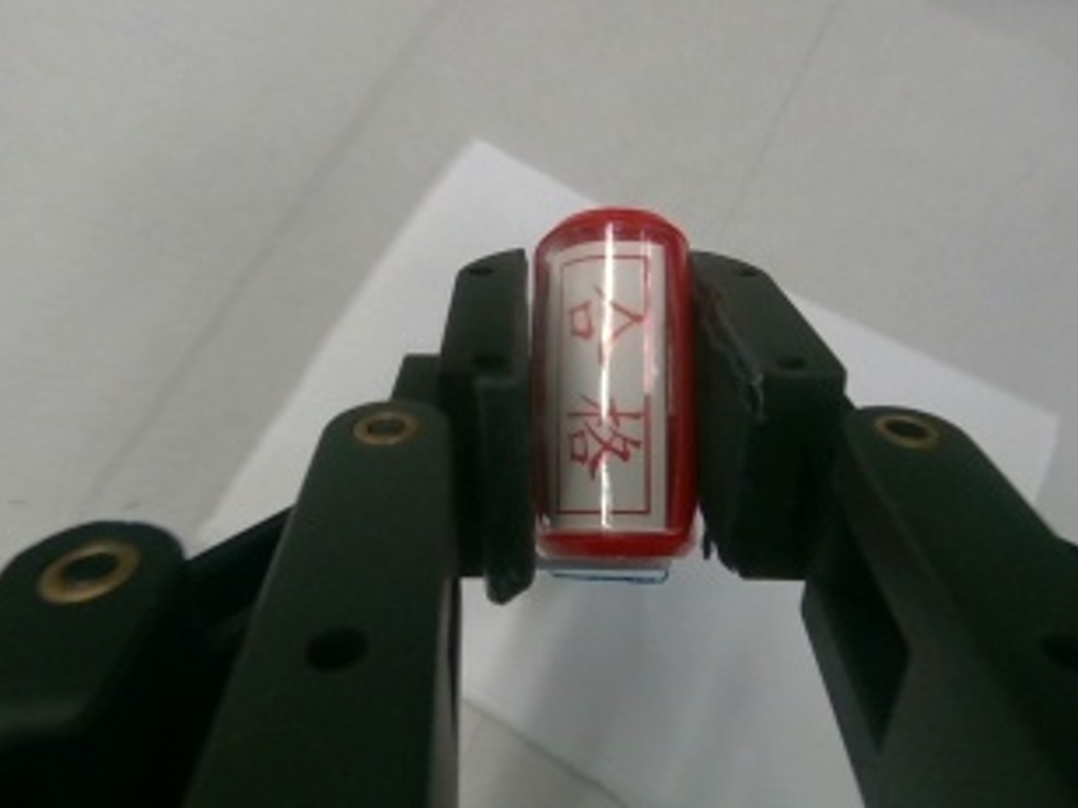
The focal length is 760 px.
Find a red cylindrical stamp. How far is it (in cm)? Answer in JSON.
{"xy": [610, 309], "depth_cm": 10.4}
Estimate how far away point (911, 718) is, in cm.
6.3
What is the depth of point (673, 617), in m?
0.15
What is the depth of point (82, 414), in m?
0.16
